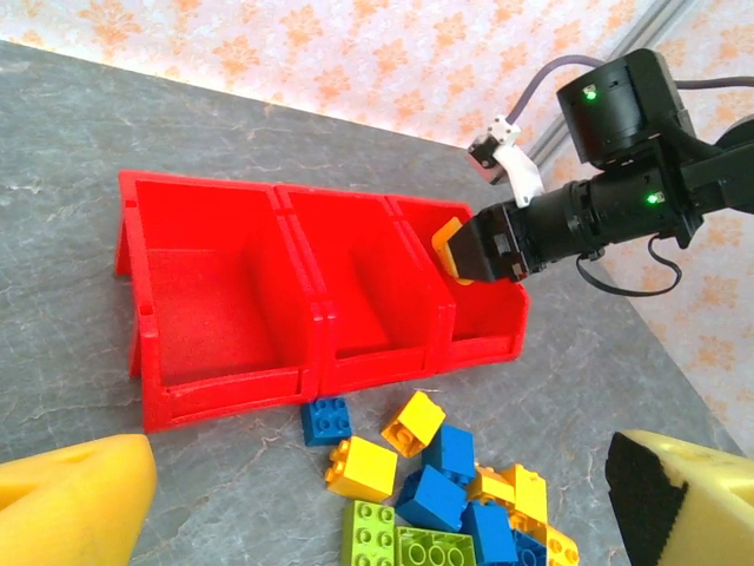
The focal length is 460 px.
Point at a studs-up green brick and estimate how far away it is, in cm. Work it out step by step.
Position in the image: (370, 521)
Edges: (343, 532), (394, 532)
Apparent span = 394 - 343 = 51 px
Physical span ≈ 3.5 cm
Distance = focal length × physical span / apparent span = 460 × 3.5 / 51 = 31.6 cm
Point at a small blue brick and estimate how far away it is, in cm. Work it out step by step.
Position in the image: (325, 421)
Edges: (322, 399), (329, 444)
Apparent span = √((329 - 322)² + (444 - 399)²) = 46 px
Physical span ≈ 3.4 cm
Distance = focal length × physical span / apparent span = 460 × 3.4 / 46 = 34.0 cm
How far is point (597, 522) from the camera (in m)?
0.44
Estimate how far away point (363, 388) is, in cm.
37.4
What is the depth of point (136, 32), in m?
0.53
